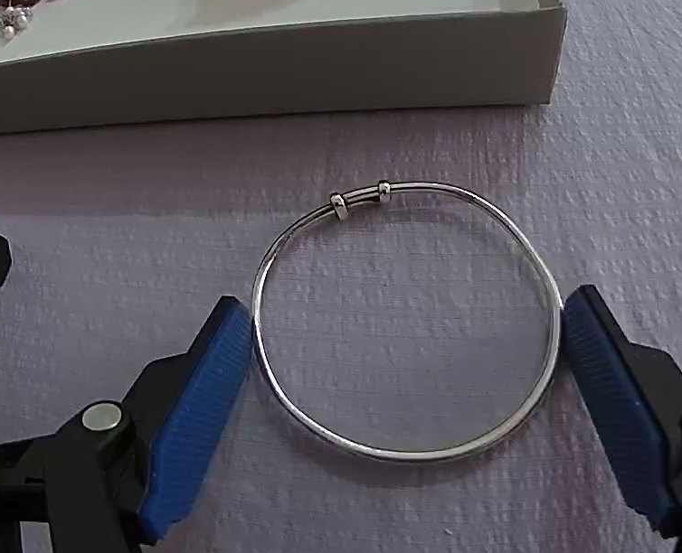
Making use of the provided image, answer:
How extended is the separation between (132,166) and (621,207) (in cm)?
14.2

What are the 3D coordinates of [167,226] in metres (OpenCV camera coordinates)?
(-0.048, -0.012, 0.151)

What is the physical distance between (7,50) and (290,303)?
0.622ft

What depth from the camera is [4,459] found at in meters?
0.08

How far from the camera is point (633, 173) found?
5.34 inches

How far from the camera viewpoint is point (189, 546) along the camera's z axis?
0.11m

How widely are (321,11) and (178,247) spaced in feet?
0.33

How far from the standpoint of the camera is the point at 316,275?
0.451 ft

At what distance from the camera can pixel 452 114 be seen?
0.506 feet

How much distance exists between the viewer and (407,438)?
0.382ft

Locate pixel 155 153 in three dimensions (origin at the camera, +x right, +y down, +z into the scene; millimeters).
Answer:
(-58, -36, 164)

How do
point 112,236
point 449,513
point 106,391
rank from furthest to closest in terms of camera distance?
point 112,236, point 106,391, point 449,513

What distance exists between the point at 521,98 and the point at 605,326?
0.266ft

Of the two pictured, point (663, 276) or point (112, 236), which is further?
point (112, 236)

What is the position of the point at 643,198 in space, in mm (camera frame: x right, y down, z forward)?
(80, -18, 132)

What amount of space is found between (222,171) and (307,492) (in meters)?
0.09

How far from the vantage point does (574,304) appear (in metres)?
0.11

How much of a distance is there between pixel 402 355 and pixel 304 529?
0.148 ft

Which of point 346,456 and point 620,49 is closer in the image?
point 346,456

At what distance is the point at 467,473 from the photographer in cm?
11.1

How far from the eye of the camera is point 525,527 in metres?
0.10

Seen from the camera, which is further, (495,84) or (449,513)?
(495,84)

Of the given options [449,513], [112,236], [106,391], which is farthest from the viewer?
[112,236]
